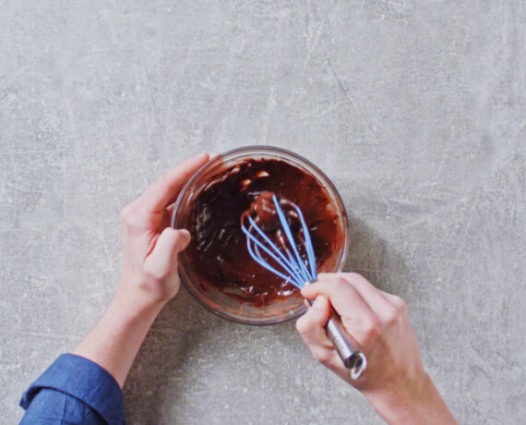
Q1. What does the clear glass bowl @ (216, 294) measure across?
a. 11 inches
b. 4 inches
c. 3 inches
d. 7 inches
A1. d

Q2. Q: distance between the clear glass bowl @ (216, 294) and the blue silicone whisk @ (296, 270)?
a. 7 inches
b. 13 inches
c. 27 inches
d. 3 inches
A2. d

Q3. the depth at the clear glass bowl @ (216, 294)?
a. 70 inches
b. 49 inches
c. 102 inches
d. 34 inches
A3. d

